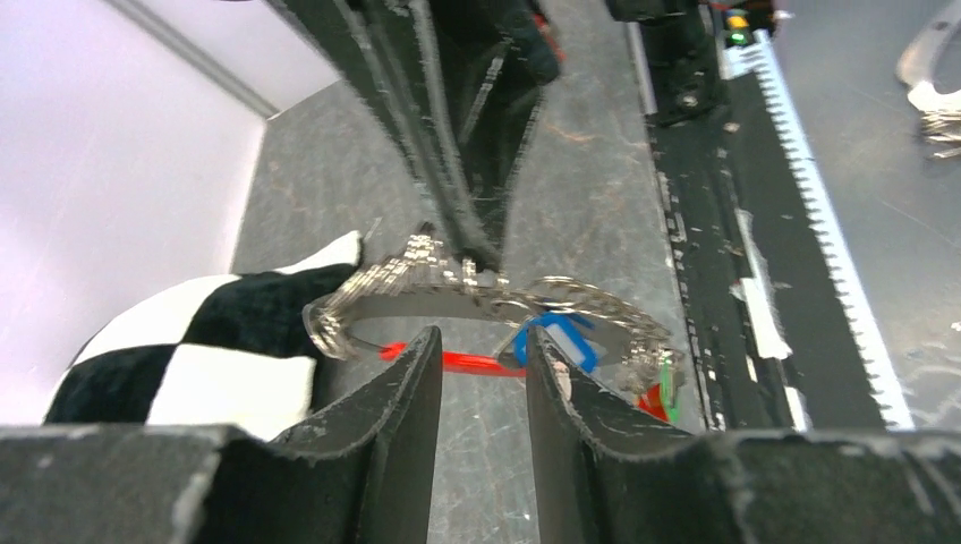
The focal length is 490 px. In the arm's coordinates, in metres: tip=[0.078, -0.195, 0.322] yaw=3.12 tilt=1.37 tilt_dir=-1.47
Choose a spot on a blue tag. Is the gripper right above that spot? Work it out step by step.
Blue tag: at (559, 323)
Spot straight below the gripper: (683, 445)
Error right in the image ≈ 0.016 m (as if seen from straight overhead; perspective puts the point's pixel left of the landing spot)
Error up in the image ≈ 0.009 m
Image right, in the arm's axes = (cos(yaw), sin(yaw)) = (cos(3.12), sin(3.12)) = (-1.000, 0.022)
Image up, in the arm's axes = (-sin(yaw), cos(yaw)) = (-0.022, -1.000)
Move = error right · image right + error up · image up = 0.016 · (-1.000, 0.022) + 0.009 · (-0.022, -1.000) = (-0.016, -0.009) m
New position = tip + move = (0.078, -0.195) + (-0.016, -0.009) = (0.062, -0.204) m
Distance to move = √((-0.016)² + (-0.009)²) = 0.018 m
Lined up (within 0.02 m)? 0.018 < 0.02, so yes
